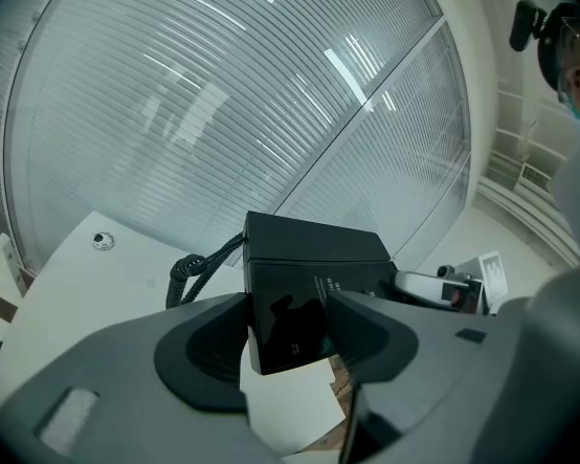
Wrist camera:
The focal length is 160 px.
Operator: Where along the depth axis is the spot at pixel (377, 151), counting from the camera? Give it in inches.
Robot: ~21.2 in.
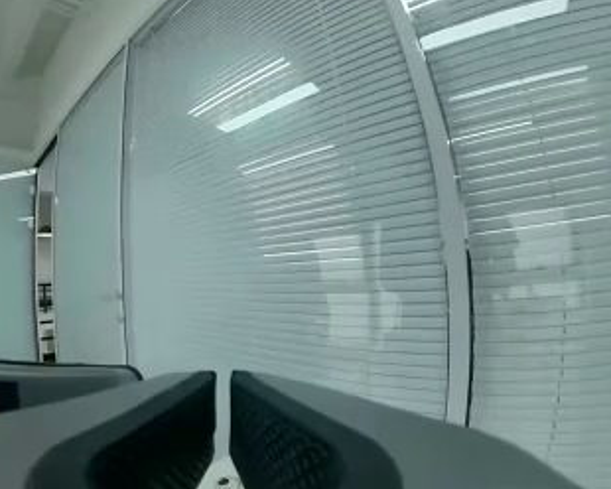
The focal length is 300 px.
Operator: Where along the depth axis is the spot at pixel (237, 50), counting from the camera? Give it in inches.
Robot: ~29.9 in.
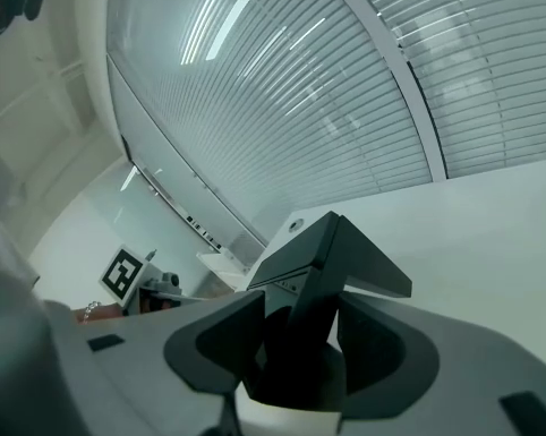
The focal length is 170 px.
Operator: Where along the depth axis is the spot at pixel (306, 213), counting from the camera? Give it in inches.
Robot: ~24.4 in.
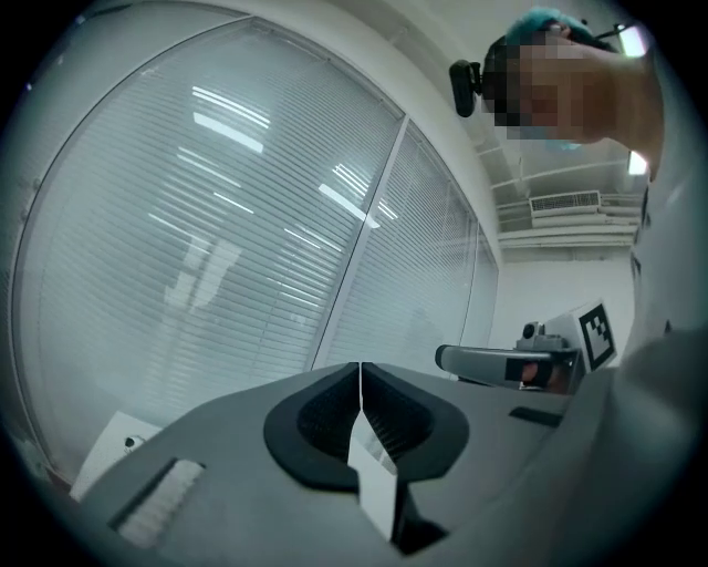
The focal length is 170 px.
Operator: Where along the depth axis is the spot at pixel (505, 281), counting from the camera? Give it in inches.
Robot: ~72.4 in.
